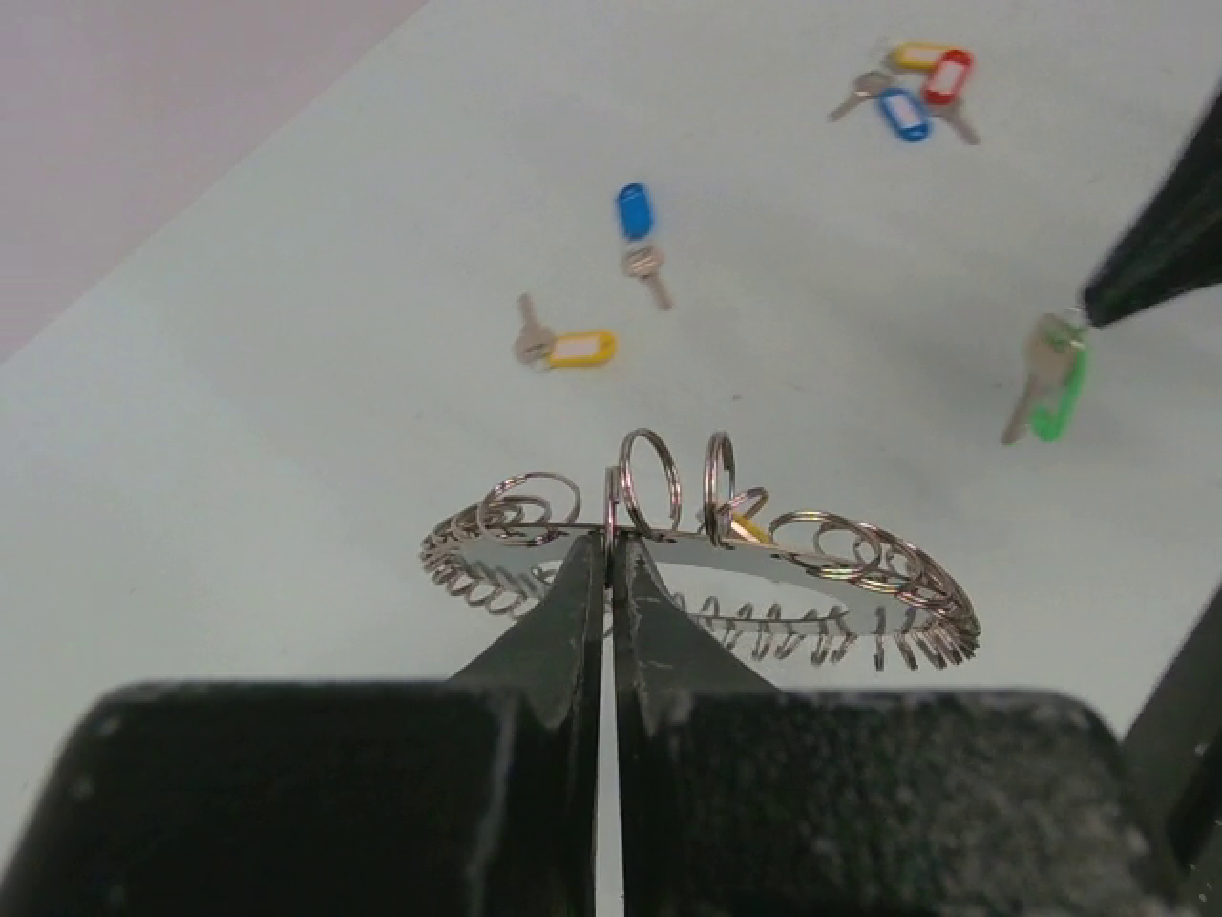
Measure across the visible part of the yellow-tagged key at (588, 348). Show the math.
Real size ≈ 4.2 cm
Opposite edges: (551, 352), (616, 346)
Size in the image = √((616 − 551)² + (352 − 346)²) = 65 px
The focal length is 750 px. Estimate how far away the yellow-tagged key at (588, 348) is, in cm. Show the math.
Distance from the camera = focal length × real size ÷ size in the image = 750 × 4.2 ÷ 65 = 48.5 cm
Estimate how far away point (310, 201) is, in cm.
56.8
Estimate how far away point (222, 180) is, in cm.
59.4
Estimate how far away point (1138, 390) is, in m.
0.401
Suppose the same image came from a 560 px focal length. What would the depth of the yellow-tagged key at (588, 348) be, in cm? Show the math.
Distance from the camera = focal length × real size ÷ size in the image = 560 × 4.2 ÷ 65 = 36.2 cm
